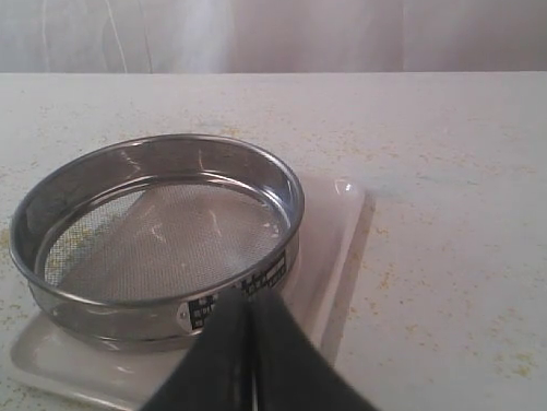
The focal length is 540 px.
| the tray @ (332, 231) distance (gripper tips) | 315 mm |
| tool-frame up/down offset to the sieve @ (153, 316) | 103 mm down |
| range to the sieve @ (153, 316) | 308 mm |
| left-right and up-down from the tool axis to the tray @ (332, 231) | 76 mm right, then 108 mm down |
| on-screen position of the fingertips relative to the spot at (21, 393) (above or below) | above |
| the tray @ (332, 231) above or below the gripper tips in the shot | above |
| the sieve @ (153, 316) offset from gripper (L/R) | 48 mm left |
